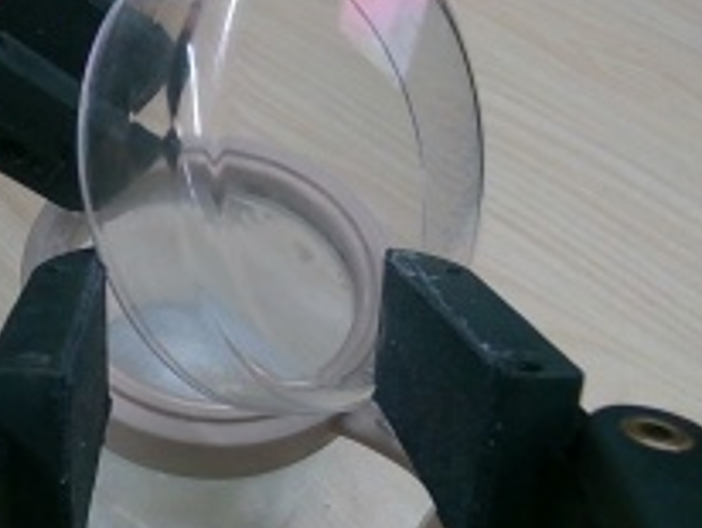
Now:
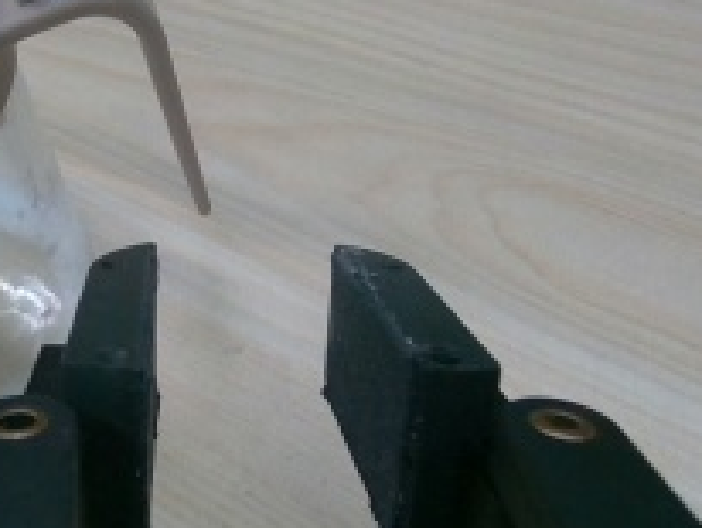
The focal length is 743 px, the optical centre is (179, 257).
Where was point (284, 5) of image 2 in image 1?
[532, 209]
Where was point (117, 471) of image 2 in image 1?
on the gripper
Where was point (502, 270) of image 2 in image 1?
out of view
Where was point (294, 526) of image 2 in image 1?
out of view
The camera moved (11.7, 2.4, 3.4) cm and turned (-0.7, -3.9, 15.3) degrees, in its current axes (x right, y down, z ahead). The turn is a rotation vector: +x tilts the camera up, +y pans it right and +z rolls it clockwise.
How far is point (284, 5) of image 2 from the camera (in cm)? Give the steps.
In image 1: (532, 209)
Lens distortion: small
With the camera's turn undone = (532, 209) rotated by (0.7, 3.9, -15.3) degrees = (568, 96)
Disparity in x = 568 - 284 = 284 px
Pixels from centre = 568 - 179 = 389 px
Depth = (focal length * move right - pixels from centre * move ahead) / disparity = (743 * 11.7 - 389 * 3.4) / 284 = (8693.1 - 1322.6) / 284 = 7370.5 / 284 = 26.0 cm
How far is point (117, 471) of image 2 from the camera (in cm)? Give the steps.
In image 1: it moves with the camera, so can't triangulate
Estimated depth ≈ 7.5 cm
